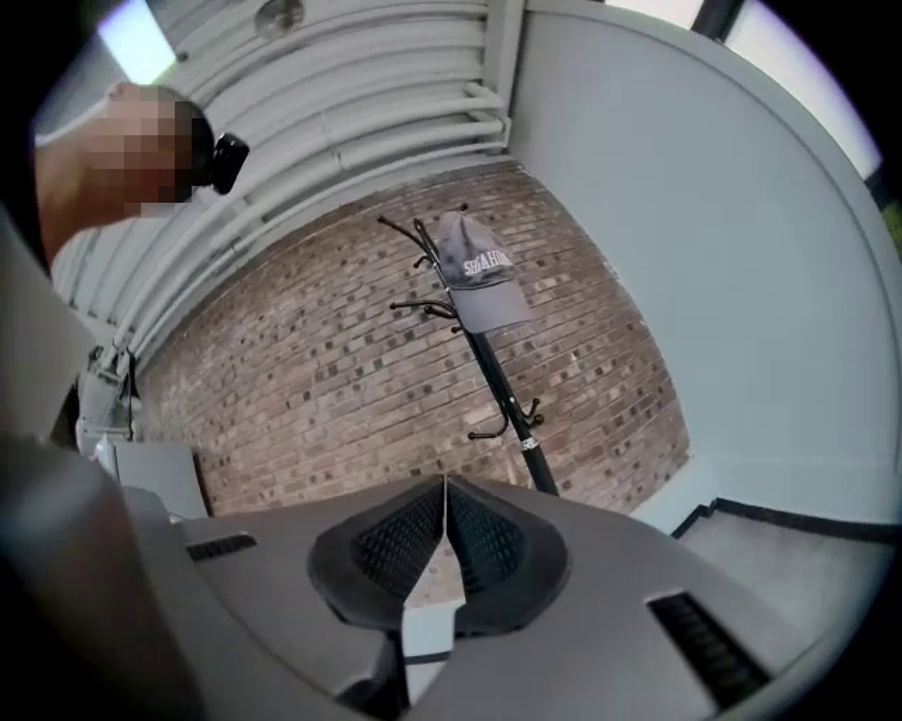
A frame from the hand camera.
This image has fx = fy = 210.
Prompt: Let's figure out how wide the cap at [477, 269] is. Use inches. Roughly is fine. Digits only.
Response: 5

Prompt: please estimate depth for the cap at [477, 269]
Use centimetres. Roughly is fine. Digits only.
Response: 35

